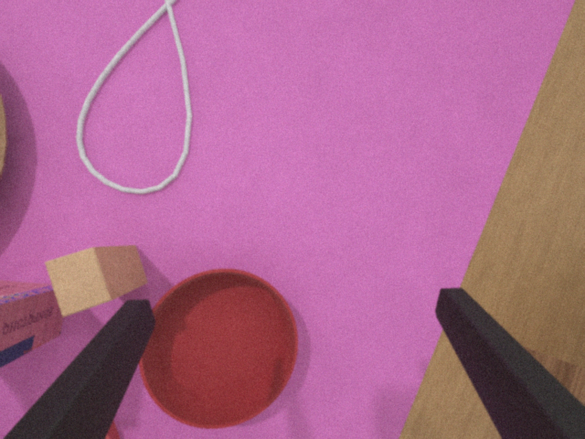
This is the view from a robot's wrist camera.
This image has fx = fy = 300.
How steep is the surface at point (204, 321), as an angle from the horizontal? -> about 0°
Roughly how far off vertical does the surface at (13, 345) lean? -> about 0°
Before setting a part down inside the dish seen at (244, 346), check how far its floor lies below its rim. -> about 3 cm
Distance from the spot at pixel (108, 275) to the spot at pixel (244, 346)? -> about 12 cm
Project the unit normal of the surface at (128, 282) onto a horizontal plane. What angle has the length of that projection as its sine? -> about 90°
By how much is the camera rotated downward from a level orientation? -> about 78°
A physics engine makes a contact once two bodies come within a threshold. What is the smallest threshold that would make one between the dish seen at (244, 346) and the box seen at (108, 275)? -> about 2 cm
